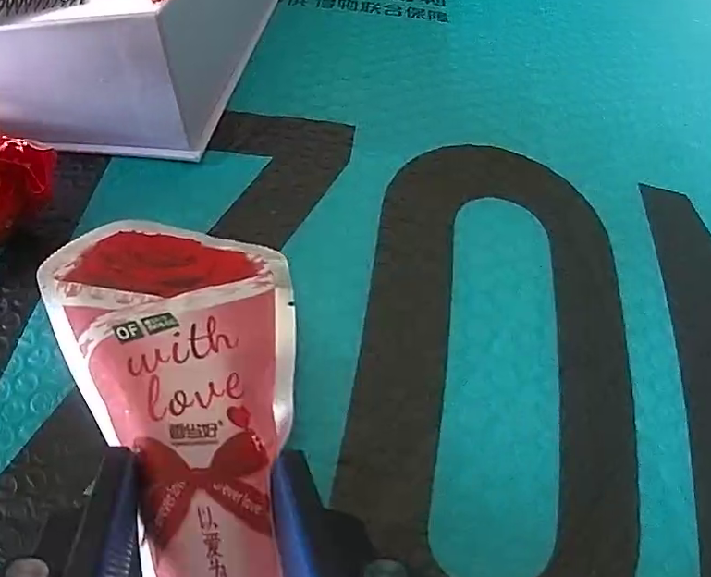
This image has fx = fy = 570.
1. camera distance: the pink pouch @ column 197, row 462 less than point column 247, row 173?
yep
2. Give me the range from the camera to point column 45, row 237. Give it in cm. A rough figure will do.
17 cm, roughly.
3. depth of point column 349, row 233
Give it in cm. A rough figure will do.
18 cm, roughly.
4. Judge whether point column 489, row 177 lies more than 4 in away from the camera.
yep
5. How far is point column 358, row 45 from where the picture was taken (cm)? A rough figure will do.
Roughly 24 cm.
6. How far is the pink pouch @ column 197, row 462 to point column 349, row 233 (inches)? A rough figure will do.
That's roughly 4 in.
